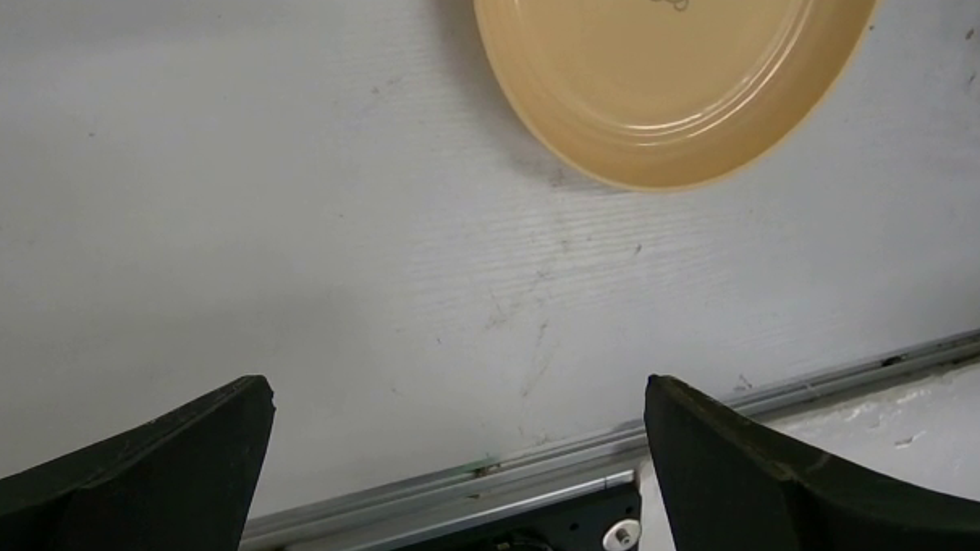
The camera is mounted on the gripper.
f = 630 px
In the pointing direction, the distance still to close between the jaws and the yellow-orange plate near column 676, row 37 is 200 mm.
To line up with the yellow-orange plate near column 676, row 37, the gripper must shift right.
